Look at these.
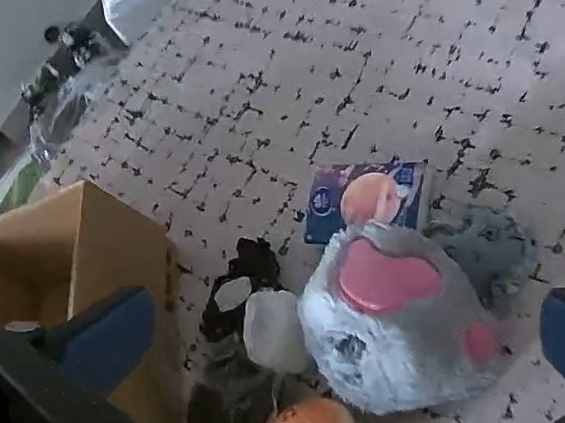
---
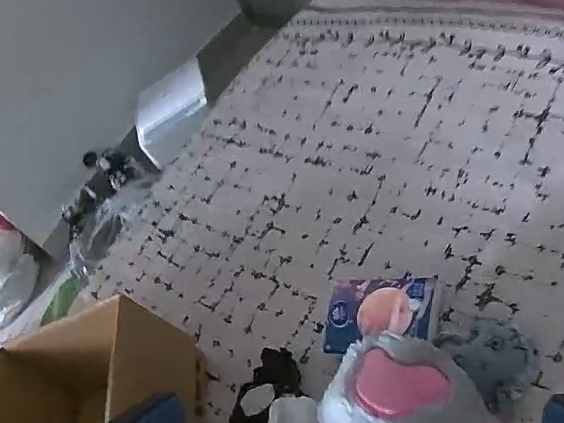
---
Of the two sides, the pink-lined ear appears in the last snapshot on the right.
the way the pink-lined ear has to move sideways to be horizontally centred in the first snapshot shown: left.
